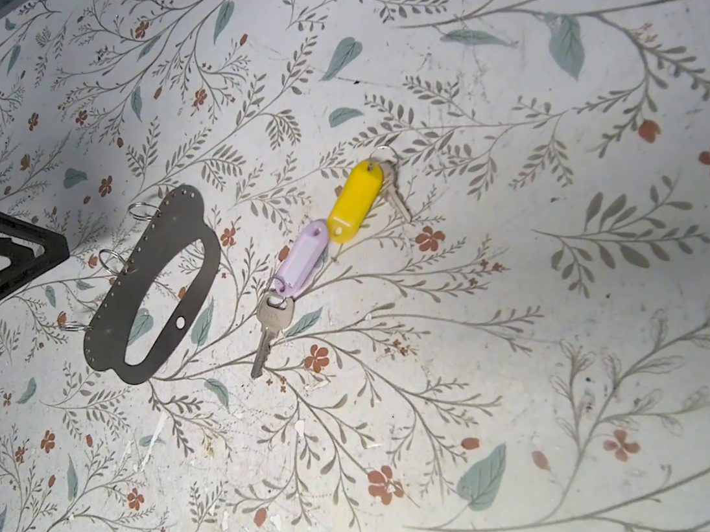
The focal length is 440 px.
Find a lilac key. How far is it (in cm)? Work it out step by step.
Location: (292, 277)
Edges: (282, 296), (322, 220)
Size in the image = √((322 − 282)² + (296 − 220)²) = 86 px
True size ≈ 5.0 cm
Distance = focal length × true size / size in the image = 440 × 5.0 / 86 = 25.6 cm
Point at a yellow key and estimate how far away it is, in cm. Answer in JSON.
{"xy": [362, 188], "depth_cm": 25.6}
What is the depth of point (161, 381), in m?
0.308
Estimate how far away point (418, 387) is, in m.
0.232
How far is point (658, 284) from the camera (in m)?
0.194
